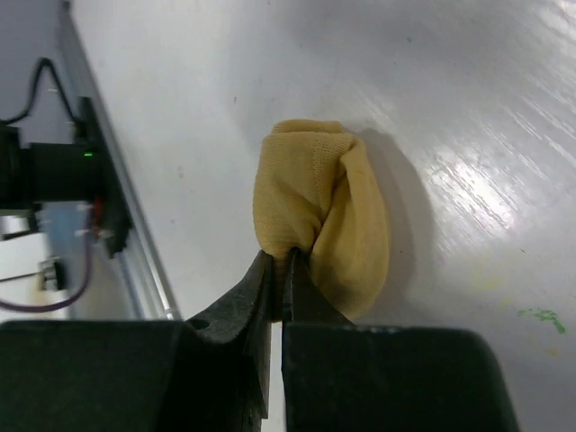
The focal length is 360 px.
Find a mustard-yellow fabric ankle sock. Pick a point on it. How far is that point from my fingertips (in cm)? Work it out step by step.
Where the fingertips would meet: at (282, 258), depth ≈ 14.9 cm
Mustard-yellow fabric ankle sock: at (319, 202), depth ≈ 12.8 cm
Forward = object depth - fingertip depth = 12.8 - 14.9 = -2.1 cm
Right of the fingertips ≈ 1.4 cm
Down from the fingertips ≈ -2.3 cm
Total distance = √(forward² + right² + down²) = √((-2.1)² + 1.4² + (-2.3)²) = 3.4 cm
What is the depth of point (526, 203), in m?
0.093
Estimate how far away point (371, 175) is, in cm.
12.3
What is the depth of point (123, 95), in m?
0.332
